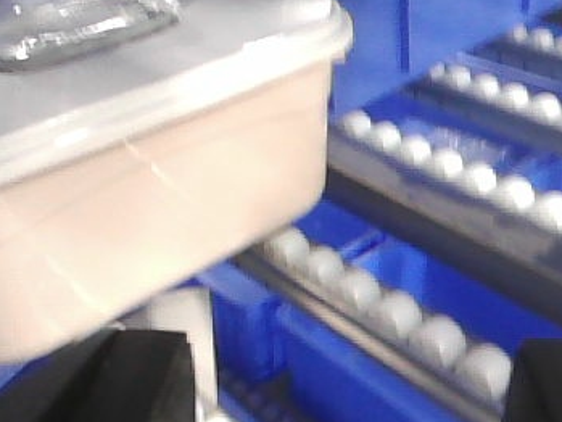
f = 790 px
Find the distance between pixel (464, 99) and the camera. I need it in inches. 32.0 inches.
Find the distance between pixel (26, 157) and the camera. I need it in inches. 15.4 inches.
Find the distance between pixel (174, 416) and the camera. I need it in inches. 4.5 inches.
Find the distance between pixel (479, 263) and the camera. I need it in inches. 21.1 inches.
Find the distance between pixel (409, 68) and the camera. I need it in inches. 30.0 inches.
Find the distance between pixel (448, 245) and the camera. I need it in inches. 22.0 inches.
